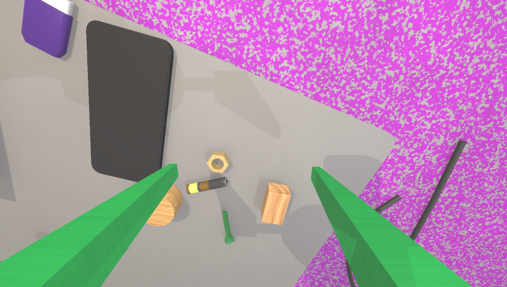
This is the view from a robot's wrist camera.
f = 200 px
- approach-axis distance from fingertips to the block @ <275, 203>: 3.2 cm
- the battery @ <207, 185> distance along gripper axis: 4.2 cm
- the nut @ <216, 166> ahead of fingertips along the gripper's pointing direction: 4.6 cm
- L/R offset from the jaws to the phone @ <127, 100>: 10.9 cm left
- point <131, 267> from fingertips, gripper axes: 16.3 cm left, 17.9 cm down, 5.6 cm forward
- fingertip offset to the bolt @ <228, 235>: 2.3 cm left, 11.0 cm down, 4.6 cm forward
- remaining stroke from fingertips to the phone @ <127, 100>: 4.0 cm
